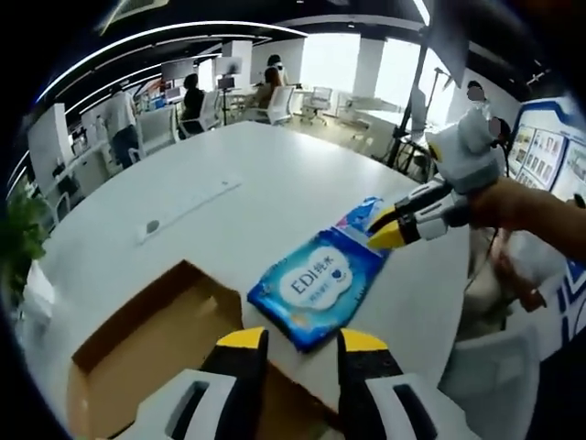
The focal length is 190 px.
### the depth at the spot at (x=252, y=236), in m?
The depth is 0.345 metres.

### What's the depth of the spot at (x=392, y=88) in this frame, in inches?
I'd say 109.8 inches.

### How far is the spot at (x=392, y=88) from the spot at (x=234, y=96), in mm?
3140 millimetres

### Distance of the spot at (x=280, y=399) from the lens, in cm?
It's about 17.1 centimetres away.

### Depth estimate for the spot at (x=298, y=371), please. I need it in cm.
Estimated at 20.0 centimetres.

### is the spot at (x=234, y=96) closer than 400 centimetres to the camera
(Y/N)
Y

